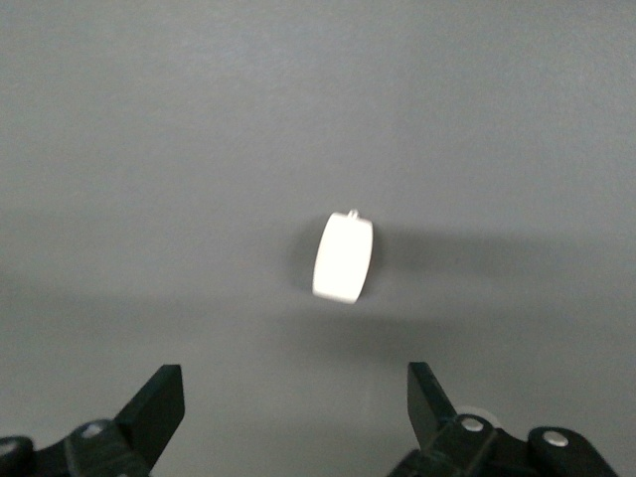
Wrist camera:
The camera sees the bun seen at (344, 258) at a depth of 10.5 in.
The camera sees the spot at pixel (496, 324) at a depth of 12.1 in.
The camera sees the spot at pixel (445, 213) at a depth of 11.4 in.
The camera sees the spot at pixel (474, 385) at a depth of 12.6 in.
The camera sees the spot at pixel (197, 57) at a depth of 10.7 in.
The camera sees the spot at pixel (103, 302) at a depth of 12.4 in.
